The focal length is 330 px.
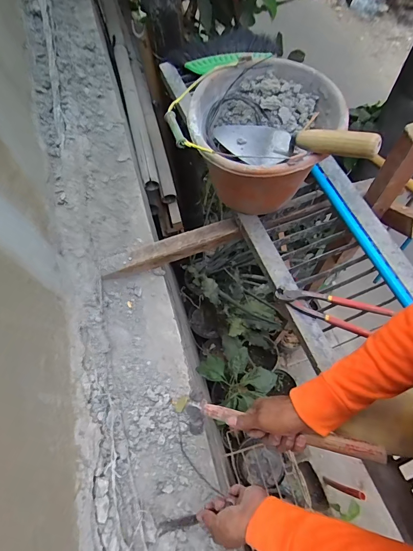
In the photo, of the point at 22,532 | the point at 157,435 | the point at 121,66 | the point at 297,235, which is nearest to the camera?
the point at 22,532

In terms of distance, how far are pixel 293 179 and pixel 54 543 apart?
60.9 cm

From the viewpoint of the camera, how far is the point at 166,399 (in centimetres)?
66.5

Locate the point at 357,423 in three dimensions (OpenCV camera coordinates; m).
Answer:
(0.237, 0.233, 0.518)

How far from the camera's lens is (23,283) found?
1.529 ft

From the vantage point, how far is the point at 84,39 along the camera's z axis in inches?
42.56

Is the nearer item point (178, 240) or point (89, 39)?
point (178, 240)

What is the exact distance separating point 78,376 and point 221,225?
0.432 meters

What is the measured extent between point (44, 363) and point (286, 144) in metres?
0.542

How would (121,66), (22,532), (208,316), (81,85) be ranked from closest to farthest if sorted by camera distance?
(22,532) < (81,85) < (121,66) < (208,316)

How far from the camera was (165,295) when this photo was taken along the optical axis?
0.767 meters

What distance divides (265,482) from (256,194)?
49.64 inches

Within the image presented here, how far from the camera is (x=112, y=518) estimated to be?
52.2 cm

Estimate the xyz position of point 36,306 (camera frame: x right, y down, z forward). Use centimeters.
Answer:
(-24.9, 4.5, 48.2)

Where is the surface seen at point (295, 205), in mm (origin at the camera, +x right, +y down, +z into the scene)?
(200, -158, 741)

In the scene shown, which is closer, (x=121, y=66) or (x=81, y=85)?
(x=81, y=85)

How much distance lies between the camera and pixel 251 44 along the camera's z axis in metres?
0.894

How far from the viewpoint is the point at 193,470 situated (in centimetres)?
61.8

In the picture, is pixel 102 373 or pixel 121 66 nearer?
pixel 102 373

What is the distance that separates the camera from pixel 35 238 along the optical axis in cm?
54.5

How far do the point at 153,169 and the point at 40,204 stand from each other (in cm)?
54.0

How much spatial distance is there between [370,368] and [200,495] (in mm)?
386

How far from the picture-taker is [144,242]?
0.813m
